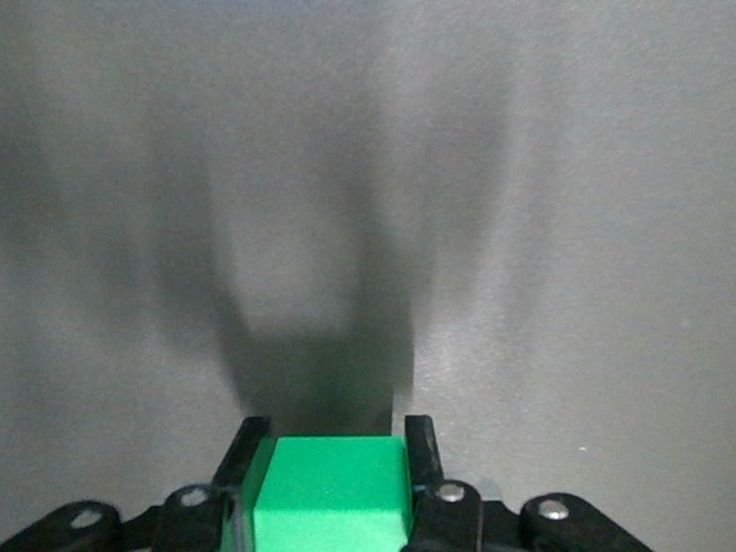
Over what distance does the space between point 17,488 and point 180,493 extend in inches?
3.68

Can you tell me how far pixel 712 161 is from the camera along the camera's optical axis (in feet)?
0.505

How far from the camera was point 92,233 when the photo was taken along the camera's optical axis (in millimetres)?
155

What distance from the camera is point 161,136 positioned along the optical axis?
147 millimetres

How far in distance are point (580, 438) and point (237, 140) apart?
13.5cm

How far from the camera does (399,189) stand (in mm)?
154

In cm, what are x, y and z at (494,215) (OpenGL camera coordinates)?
(3.4, 1.6, -15.8)

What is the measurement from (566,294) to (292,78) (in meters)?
0.095

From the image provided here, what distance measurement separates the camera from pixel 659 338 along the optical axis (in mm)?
173

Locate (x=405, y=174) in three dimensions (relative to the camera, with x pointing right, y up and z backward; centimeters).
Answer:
(1.0, 2.7, -15.3)

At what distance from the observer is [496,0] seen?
0.138m

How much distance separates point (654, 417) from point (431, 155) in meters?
0.109

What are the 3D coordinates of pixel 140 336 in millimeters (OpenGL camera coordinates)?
(-63, -17, -166)

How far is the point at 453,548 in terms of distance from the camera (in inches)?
3.74

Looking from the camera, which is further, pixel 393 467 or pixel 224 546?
pixel 393 467

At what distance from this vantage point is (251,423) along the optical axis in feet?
0.513

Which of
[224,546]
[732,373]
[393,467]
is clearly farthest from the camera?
[732,373]

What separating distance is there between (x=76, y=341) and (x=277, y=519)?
0.272 feet

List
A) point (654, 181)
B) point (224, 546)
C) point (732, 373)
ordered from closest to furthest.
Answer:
1. point (224, 546)
2. point (654, 181)
3. point (732, 373)

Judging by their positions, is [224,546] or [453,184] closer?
[224,546]

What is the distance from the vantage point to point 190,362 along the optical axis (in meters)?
0.169

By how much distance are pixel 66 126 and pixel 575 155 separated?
0.130 meters

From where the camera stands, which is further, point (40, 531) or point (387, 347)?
point (387, 347)
